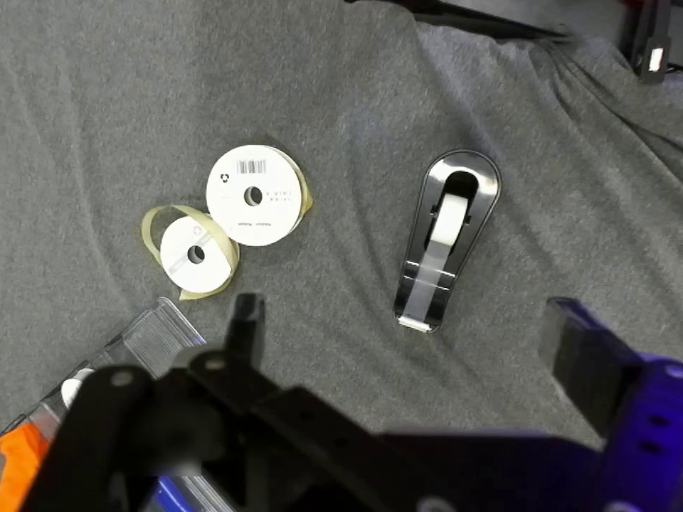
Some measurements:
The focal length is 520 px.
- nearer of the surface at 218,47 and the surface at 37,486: the surface at 37,486
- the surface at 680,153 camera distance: 45.2 cm
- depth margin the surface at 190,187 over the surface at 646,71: 13.6 cm
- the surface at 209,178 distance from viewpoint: 53.3 cm
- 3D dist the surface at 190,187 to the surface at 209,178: 4.2 cm
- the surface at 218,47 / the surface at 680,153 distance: 43.3 cm
